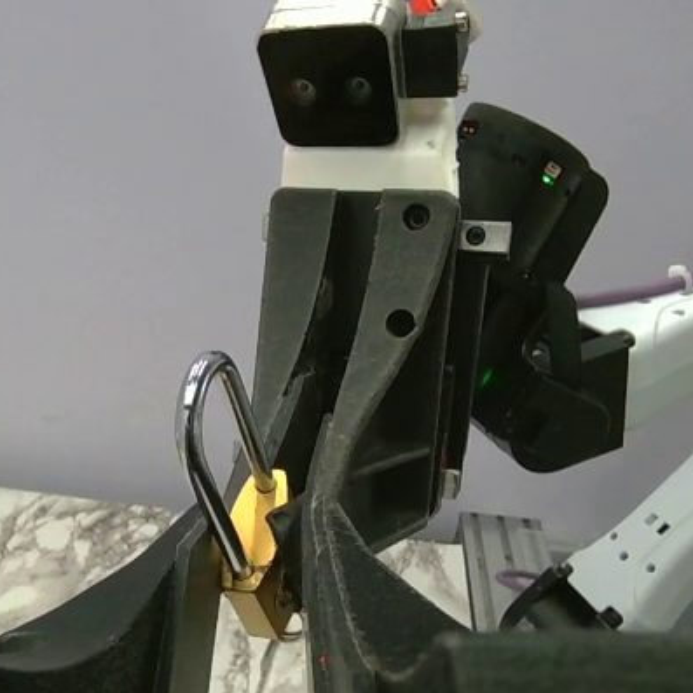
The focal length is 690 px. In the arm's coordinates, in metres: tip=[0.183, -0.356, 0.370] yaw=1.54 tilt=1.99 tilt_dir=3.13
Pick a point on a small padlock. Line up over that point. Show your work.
Small padlock: at (255, 592)
Spot straight below the gripper: (261, 516)
Error right in the image ~ -0.001 m
Error up in the image ~ -0.015 m
Image right, in the arm's axes = (cos(yaw), sin(yaw)) = (cos(1.54), sin(1.54)) = (0.031, 1.000)
Image up, in the arm's axes = (-sin(yaw), cos(yaw)) = (-1.000, 0.031)
Move = error right * image right + error up * image up = -0.001 * (0.031, 1.000) + (-0.015) * (-1.000, 0.031) = (0.015, -0.001) m
Target = tip + move = (0.183, -0.356) + (0.015, -0.001) = (0.198, -0.357) m
Length of the move = sqrt(0.015**2 + (-0.001)**2) = 0.015 m
Already lined up (within 0.02 m)? 0.015 < 0.02, so yes
